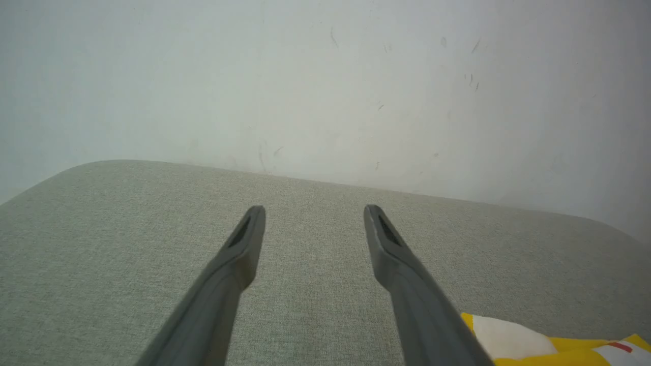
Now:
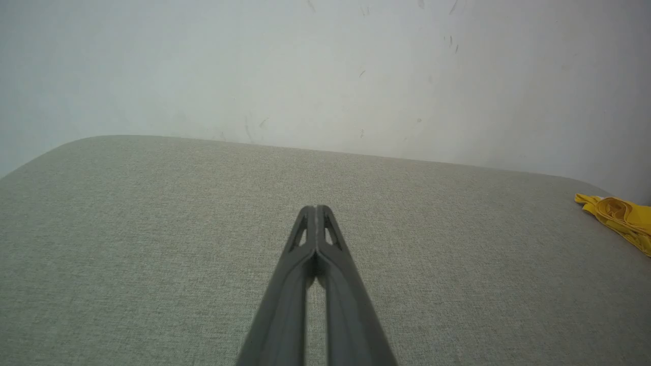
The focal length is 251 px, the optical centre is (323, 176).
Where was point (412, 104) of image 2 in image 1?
[428, 139]
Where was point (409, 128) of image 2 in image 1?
[424, 162]
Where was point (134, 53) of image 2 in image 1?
[155, 77]
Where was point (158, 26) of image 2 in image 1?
[182, 53]
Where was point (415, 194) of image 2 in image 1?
[438, 238]
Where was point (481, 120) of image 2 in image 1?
[498, 158]
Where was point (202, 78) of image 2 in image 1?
[220, 104]
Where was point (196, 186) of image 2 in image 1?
[211, 220]
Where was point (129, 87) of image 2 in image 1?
[147, 109]
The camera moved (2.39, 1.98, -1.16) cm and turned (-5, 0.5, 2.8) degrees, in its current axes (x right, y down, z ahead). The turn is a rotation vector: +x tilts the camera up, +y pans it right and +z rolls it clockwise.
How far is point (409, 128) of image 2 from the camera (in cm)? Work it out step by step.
Same point in image 1: (424, 162)
Lens distortion: small
Without the rotation = (424, 162) rotated by (5, -0.5, -2.8) degrees = (421, 135)
Parallax in x = 421 - 409 = 12 px
Pixels from centre = 421 - 323 = 98 px
Depth = (focal length * move right - pixels from centre * move ahead) / parallax = (251 * 2.39 - 98 * (-1.16)) / 12 = (599.89 - (-113.68)) / 12 = 713.57 / 12 = 59.5 cm
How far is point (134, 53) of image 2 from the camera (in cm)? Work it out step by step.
Same point in image 1: (155, 77)
Lens distortion: small
Without the rotation = (155, 77) rotated by (5, -0.5, -2.8) degrees = (140, 59)
Parallax in x = 140 - 134 = 6 px, too small to triangulate
Depth by eye ~ 49.2 cm
